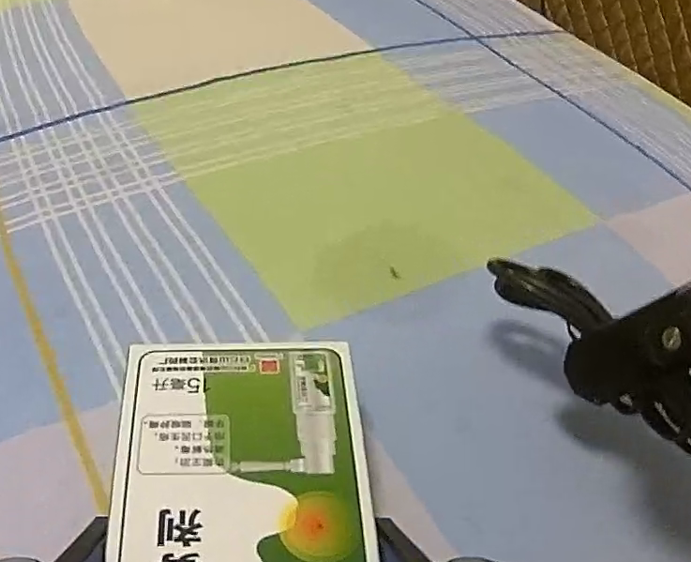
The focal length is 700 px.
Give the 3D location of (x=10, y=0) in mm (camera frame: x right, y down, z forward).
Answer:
(-225, -204, 423)

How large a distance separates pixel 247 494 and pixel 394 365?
0.086m

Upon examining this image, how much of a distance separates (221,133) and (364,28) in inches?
6.00

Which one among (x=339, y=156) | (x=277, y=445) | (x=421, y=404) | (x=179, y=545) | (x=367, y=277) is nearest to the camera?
(x=179, y=545)

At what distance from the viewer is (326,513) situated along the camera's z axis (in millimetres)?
133

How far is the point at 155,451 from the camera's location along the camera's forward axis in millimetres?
139

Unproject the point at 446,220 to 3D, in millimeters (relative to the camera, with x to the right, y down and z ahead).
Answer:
(40, -24, 271)

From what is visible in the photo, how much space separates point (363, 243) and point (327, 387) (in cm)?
10.5

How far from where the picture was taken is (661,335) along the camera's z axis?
0.511 feet

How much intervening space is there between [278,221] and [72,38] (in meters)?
0.213

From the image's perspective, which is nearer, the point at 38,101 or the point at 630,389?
the point at 630,389

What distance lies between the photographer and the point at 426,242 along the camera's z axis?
25.9cm

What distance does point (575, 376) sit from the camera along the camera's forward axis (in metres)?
0.182

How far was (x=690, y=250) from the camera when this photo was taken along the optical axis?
280 mm

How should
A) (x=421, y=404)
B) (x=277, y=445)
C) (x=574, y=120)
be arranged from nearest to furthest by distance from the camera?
(x=277, y=445)
(x=421, y=404)
(x=574, y=120)

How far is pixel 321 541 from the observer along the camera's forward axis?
128 mm

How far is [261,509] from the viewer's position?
13.1 cm

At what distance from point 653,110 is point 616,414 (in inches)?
9.74

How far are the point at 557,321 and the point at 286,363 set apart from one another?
114 mm

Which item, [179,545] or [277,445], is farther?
[277,445]

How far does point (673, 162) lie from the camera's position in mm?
338

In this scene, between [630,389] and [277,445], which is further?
[630,389]

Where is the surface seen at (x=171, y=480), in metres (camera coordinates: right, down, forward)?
(-0.035, 0.040, 0.134)
